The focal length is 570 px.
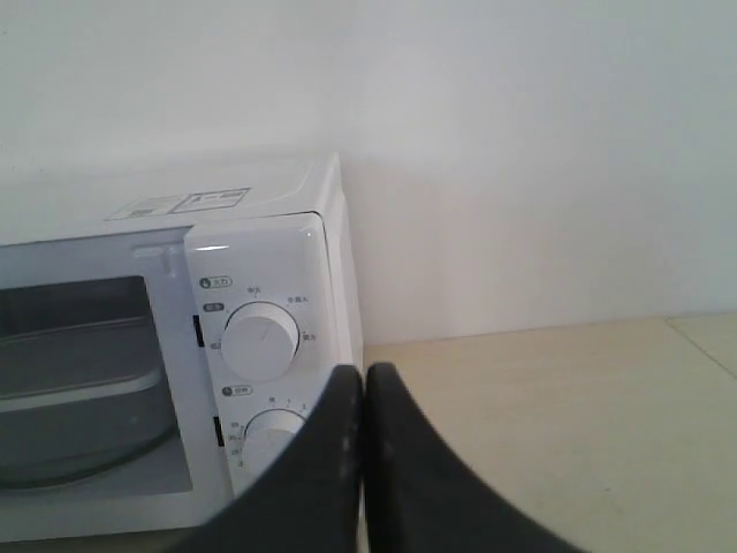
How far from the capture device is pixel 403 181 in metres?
0.651

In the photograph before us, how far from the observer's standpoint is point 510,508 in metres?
0.069

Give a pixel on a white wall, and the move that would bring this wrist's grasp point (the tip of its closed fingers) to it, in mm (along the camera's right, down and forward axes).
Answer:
(518, 139), offset (170, -158, 513)

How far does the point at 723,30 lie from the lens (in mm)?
592

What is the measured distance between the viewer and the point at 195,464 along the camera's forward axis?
0.416 meters

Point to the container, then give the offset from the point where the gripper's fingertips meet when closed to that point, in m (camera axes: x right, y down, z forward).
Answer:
(68, 364), offset (-0.260, 0.066, 0.381)

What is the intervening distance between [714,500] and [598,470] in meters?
0.082

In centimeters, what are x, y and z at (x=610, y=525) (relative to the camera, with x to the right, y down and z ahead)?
(17.8, 19.9, 41.7)

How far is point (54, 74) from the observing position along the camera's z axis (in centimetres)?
62.2

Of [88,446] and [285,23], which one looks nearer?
[88,446]

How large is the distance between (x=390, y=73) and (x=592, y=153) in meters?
0.242

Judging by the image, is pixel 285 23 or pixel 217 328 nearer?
pixel 217 328

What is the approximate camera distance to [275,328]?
1.094ft

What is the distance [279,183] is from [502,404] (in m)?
0.318

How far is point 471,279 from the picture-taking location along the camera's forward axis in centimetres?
69.2

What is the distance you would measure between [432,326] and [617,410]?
23.7cm

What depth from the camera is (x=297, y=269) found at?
0.338m

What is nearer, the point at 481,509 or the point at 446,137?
the point at 481,509

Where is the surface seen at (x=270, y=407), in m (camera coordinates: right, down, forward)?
(-0.062, 0.099, 0.366)
